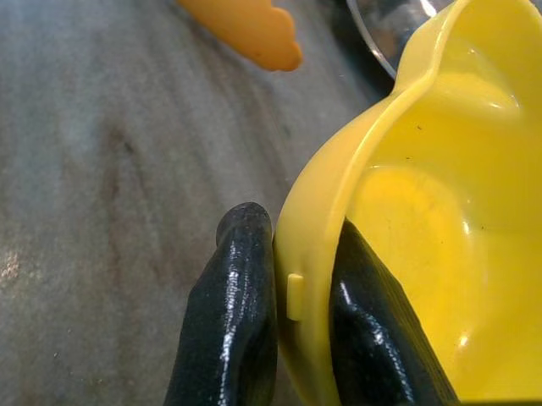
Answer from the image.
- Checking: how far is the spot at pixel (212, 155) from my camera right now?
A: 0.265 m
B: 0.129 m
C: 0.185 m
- B
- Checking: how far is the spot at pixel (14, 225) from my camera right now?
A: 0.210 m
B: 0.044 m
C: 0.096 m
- C
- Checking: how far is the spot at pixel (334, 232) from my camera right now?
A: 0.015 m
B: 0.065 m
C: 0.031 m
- B
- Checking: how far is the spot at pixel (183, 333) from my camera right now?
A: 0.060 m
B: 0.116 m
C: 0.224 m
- A
